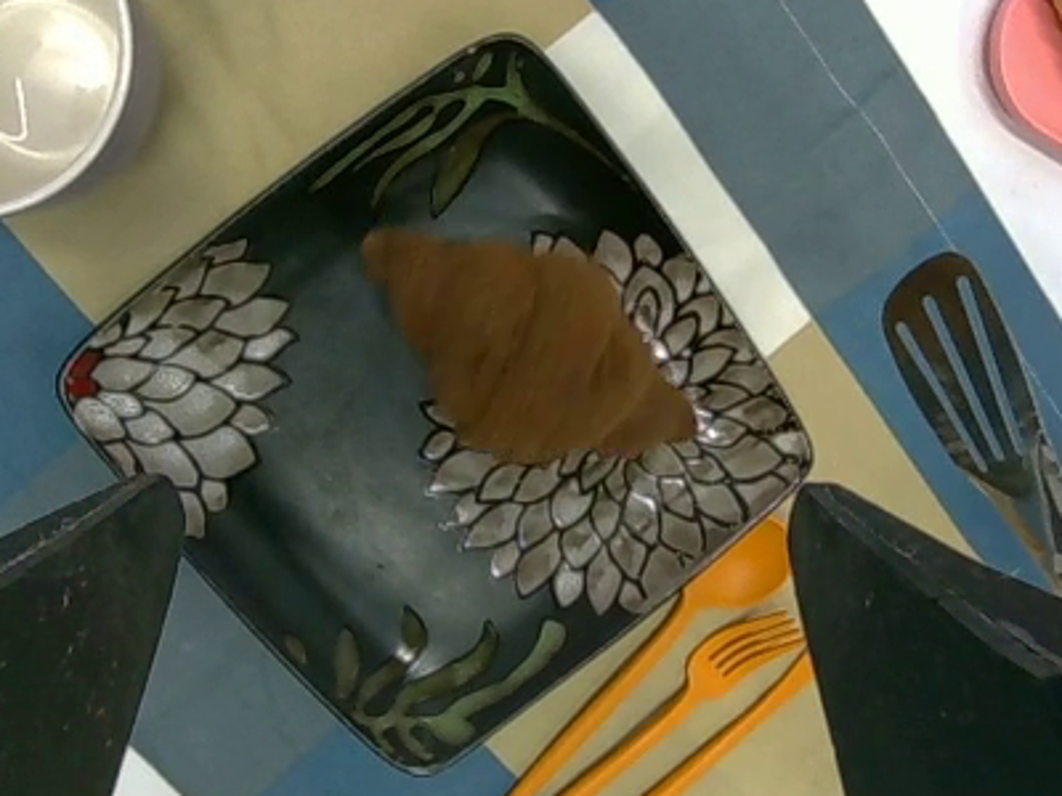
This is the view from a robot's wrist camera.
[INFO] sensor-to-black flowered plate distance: 14.5 inches
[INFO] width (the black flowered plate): 7.6 inches
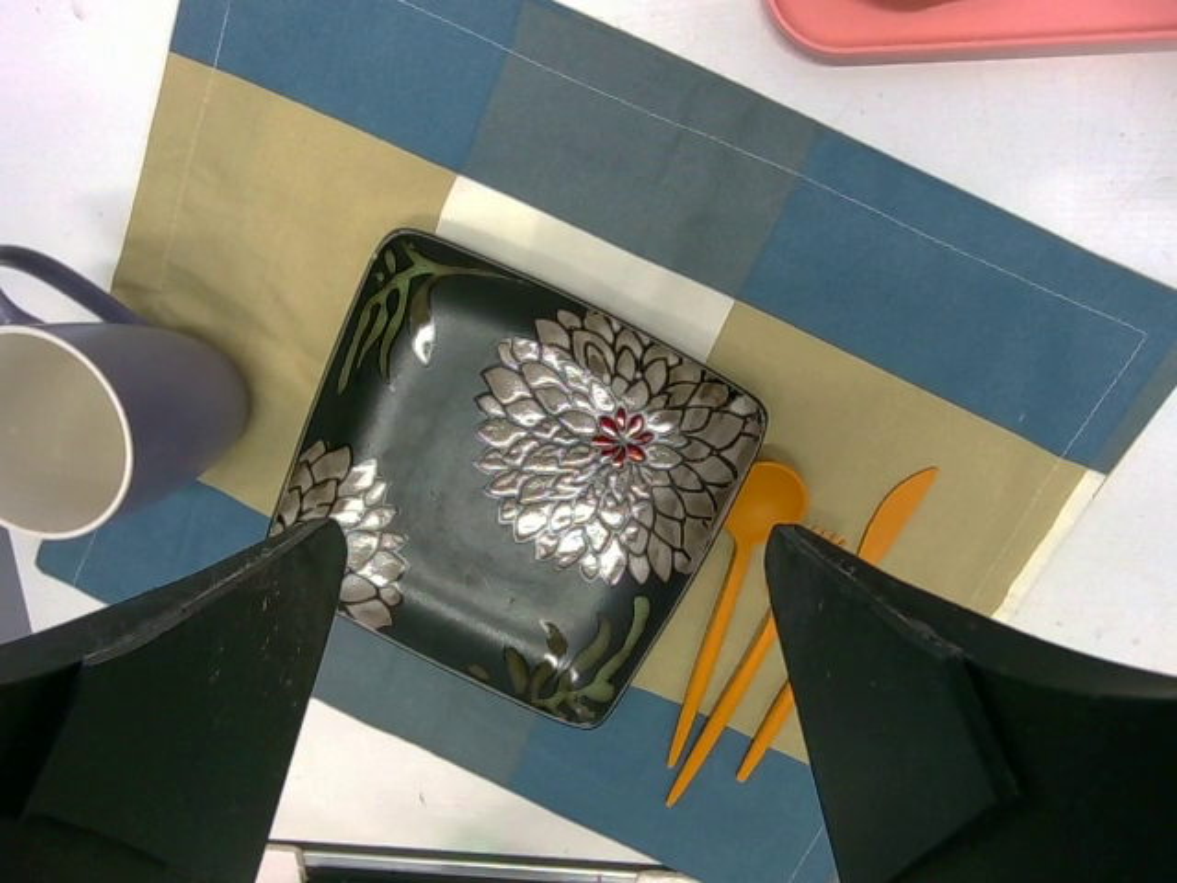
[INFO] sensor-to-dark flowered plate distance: 13.6 inches
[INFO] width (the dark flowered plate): 7.6 inches
